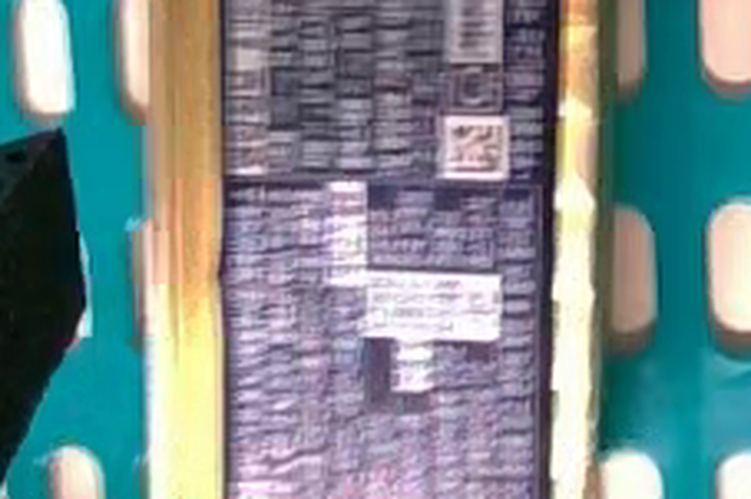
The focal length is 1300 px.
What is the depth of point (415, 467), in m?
0.146
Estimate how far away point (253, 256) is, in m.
0.145
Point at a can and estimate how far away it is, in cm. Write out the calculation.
Position in the image: (375, 163)
Edges: (147, 219), (603, 219)
Size in pixels = 603 − 147 = 456 px
True size ≈ 5.1 cm
Depth = focal length × true size / size in pixels = 1300 × 5.1 / 456 = 14.5 cm
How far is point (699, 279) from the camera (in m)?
0.195
